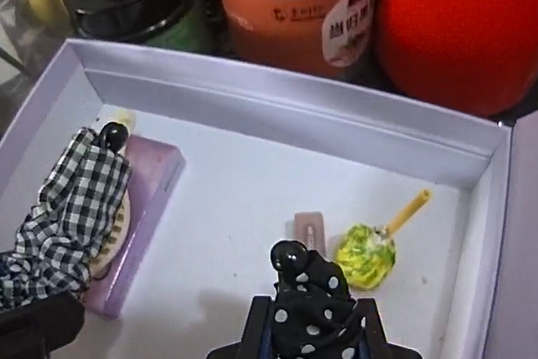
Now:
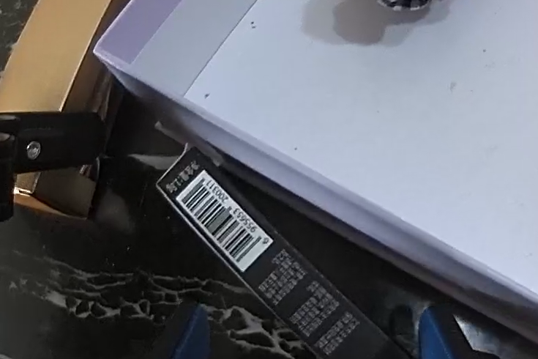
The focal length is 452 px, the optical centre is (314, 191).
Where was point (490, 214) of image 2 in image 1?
out of view
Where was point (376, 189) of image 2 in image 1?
out of view
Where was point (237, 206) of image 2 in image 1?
out of view
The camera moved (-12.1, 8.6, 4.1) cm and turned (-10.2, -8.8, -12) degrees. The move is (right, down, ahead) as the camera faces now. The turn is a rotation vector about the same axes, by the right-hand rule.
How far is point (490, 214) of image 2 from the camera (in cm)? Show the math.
In image 1: out of view, so can't triangulate
Depth by eye ≈ 14.7 cm
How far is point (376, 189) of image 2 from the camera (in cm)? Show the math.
In image 1: out of view, so can't triangulate
Depth by eye ≈ 15.3 cm
